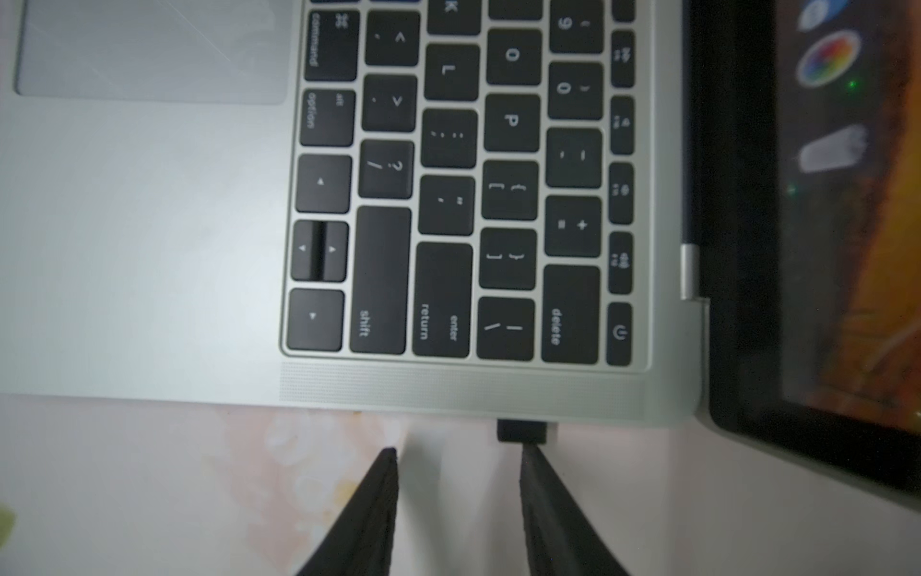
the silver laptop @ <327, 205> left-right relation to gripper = left
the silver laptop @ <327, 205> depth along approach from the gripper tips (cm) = 3.3
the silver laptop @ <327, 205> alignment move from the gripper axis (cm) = 3.9 to the left, 6.4 up
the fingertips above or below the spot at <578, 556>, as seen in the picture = above
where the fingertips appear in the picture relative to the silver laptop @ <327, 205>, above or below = below
